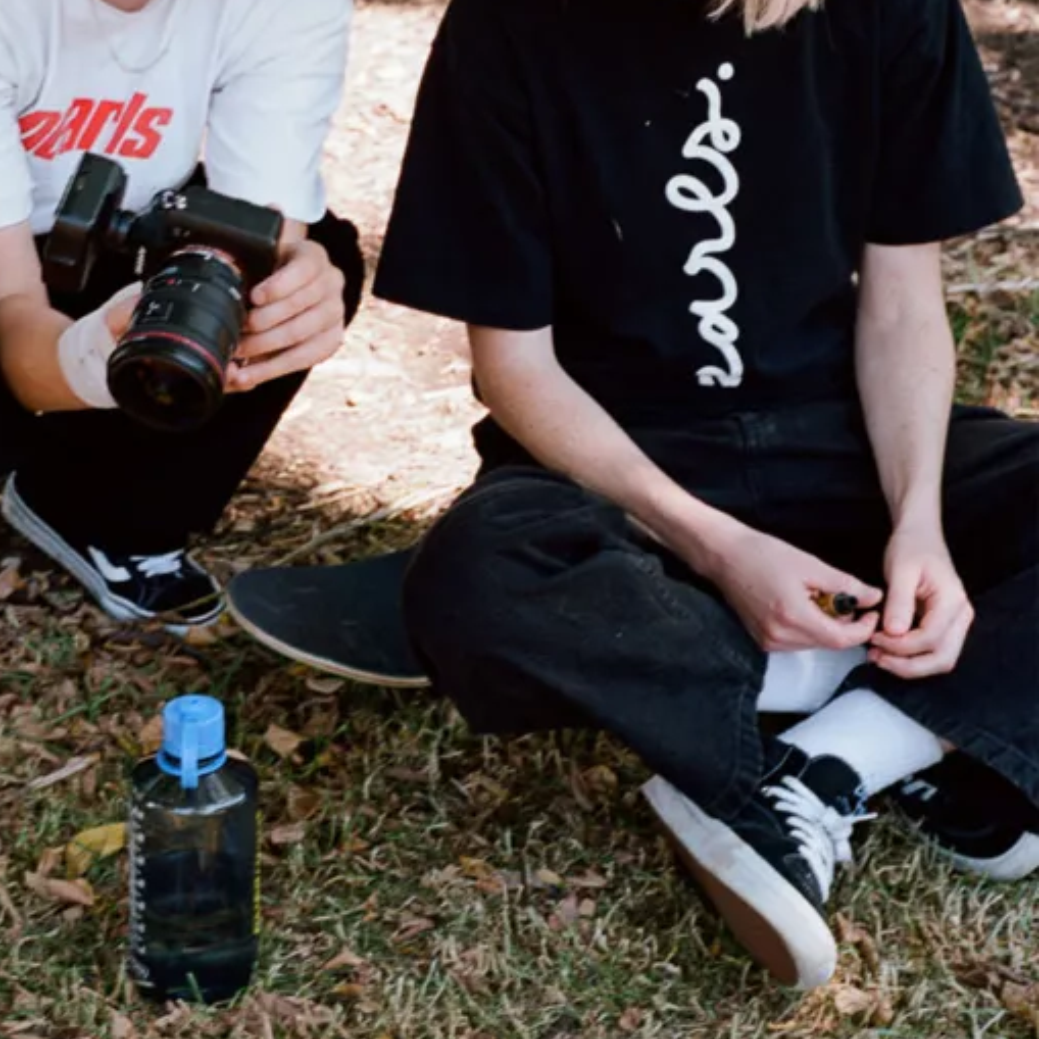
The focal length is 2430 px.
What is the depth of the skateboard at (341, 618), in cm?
328.5
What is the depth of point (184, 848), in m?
2.797
